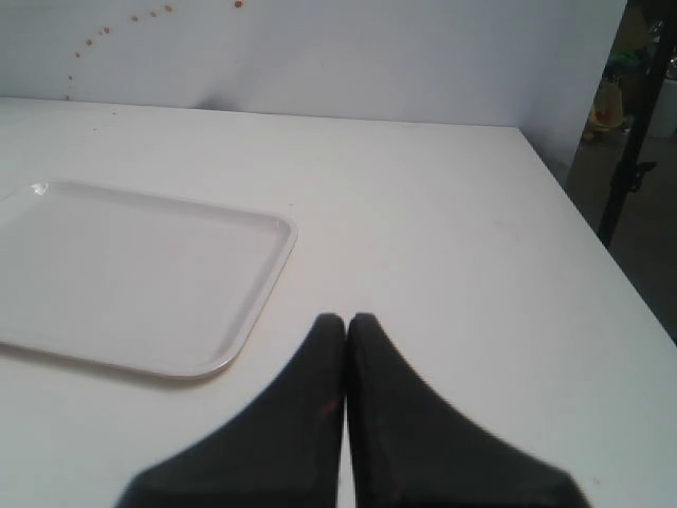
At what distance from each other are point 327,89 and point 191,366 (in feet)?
1.482

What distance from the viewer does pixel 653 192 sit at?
2.230 metres

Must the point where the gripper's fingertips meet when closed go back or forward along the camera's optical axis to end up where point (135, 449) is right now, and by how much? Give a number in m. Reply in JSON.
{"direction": "forward", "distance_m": 0.163}

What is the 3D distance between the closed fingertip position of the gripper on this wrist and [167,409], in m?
0.223

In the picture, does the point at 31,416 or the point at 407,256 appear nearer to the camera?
the point at 31,416

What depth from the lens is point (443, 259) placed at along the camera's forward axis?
45.0cm

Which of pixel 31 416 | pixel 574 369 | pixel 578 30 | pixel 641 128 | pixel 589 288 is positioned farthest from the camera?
pixel 641 128

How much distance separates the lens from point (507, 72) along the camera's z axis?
665 mm

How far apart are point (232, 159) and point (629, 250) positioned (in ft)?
5.576

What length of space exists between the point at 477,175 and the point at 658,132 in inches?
105.51

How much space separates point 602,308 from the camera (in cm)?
41.0

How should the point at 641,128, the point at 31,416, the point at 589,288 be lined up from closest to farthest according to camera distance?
the point at 31,416
the point at 589,288
the point at 641,128

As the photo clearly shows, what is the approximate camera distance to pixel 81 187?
0.497 m

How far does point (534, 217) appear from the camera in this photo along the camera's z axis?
0.521 metres

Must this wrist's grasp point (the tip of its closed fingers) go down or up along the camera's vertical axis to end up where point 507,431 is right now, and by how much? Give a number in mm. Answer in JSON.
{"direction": "down", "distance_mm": 84}

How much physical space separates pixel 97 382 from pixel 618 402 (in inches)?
12.72

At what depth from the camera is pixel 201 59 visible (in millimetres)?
663

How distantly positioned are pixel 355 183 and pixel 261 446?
1.639ft

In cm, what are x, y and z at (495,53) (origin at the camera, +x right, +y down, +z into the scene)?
(19.5, -22.1, 65.0)

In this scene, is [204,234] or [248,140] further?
[248,140]

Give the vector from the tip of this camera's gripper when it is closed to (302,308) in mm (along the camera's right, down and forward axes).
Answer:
(-28, 23, 265)

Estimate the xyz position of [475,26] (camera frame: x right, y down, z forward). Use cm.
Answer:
(16.5, -24.6, 63.2)

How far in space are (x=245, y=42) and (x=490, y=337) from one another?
0.470m

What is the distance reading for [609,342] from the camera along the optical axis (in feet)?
1.243

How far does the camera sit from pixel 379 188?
1.801 feet

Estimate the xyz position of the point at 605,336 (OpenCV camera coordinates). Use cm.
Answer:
(19.5, 7.6, 38.4)

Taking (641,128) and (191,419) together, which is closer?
(191,419)
